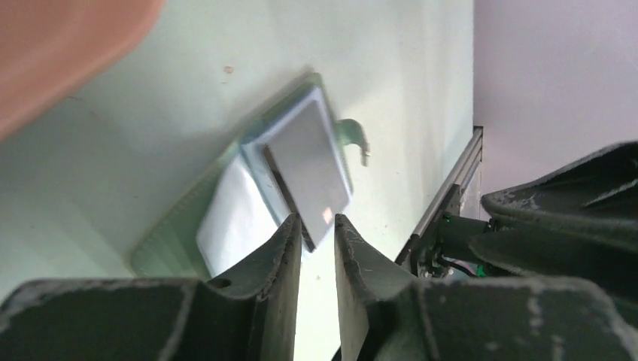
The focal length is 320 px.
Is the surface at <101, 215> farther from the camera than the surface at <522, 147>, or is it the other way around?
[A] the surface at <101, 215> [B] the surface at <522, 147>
[B]
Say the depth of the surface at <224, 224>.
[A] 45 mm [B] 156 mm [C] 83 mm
[B]
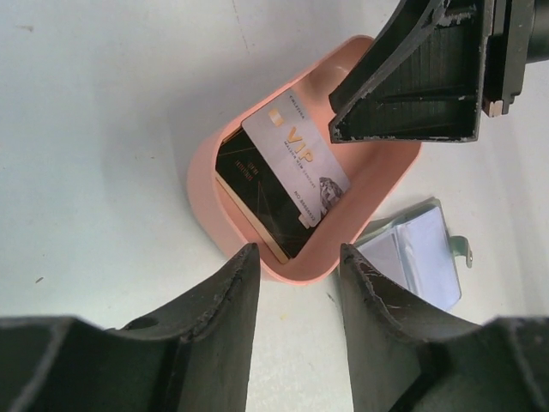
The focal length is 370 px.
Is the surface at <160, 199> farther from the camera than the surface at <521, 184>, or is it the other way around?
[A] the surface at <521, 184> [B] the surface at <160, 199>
[A]
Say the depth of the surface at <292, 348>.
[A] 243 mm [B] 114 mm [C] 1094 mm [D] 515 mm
[A]
